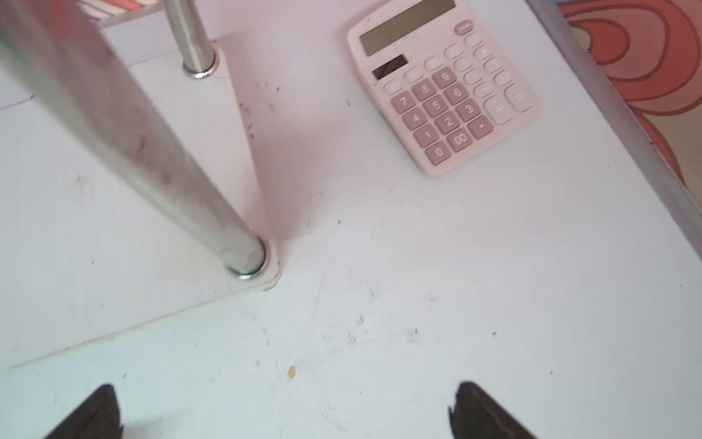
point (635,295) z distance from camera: 32.2 cm
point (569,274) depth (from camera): 32.3 cm
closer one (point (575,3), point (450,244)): point (450,244)
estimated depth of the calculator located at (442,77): 34.8 cm
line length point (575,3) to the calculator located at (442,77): 20.0 cm
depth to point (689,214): 38.5 cm
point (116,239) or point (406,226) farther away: point (406,226)
